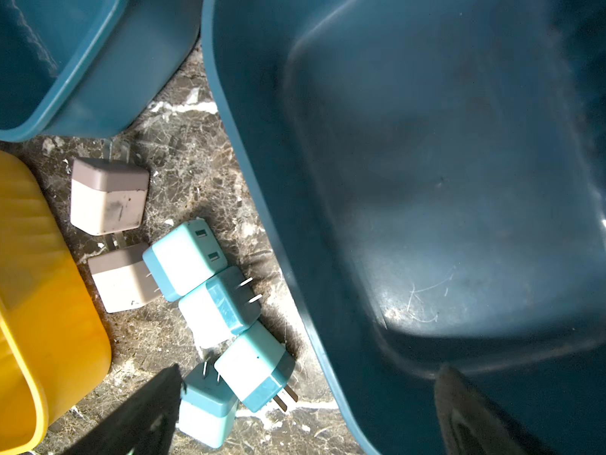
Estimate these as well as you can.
Depth estimate for the spot at column 241, row 52, please. In inches, please. Reply in plain English. Answer: 5.0 inches or so.
If I'm looking through this camera, how far away is the spot at column 453, row 402 (inches)? Reply in plain English. Answer: It's 3.2 inches away.
depth from camera for the spot at column 441, row 41
In inches, please. Reply in plain English. Answer: I'd estimate 5.5 inches.
